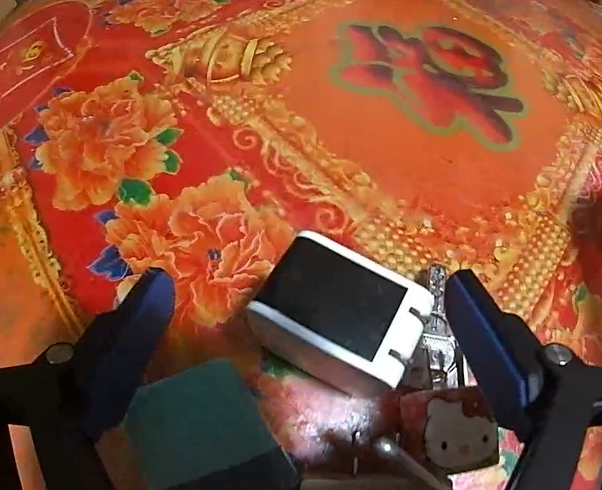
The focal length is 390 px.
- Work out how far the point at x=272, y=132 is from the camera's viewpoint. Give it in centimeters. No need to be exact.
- approximately 19 cm
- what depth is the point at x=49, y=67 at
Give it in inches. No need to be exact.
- approximately 8 in
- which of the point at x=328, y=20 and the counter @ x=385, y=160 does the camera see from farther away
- the point at x=328, y=20
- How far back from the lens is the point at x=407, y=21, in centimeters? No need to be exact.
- approximately 25 cm
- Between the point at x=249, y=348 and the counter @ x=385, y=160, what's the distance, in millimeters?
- approximately 111 mm
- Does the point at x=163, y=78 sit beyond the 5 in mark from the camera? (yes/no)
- yes
